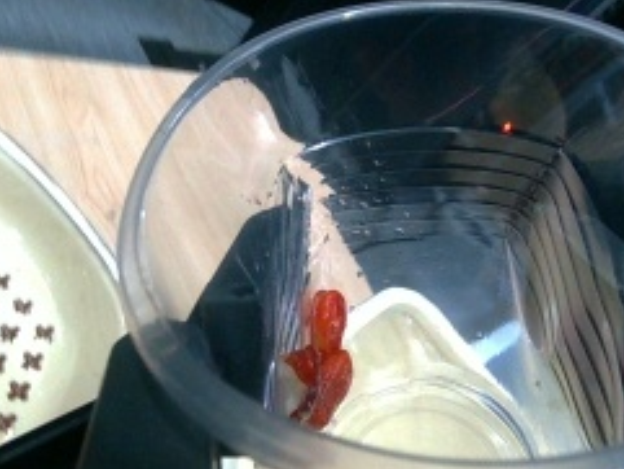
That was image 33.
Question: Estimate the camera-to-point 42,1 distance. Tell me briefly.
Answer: Maybe 1.27m.

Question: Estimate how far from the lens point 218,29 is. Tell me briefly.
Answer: Approximately 1.49m.

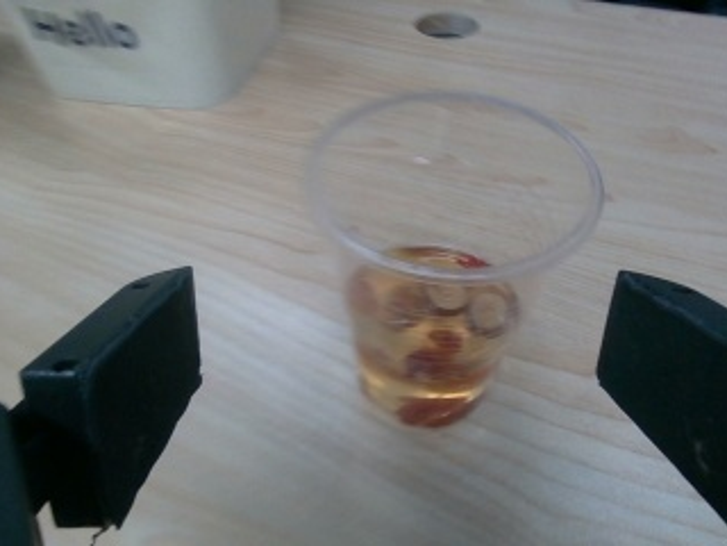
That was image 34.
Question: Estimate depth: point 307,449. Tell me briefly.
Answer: Around 0.17m.

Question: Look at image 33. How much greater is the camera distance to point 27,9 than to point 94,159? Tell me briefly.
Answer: About 0.84m.

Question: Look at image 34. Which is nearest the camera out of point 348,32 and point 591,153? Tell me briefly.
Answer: Closer: point 591,153

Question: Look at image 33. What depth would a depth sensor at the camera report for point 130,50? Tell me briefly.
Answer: 1.35m, roughly.

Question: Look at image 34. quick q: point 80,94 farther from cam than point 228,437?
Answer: Yes

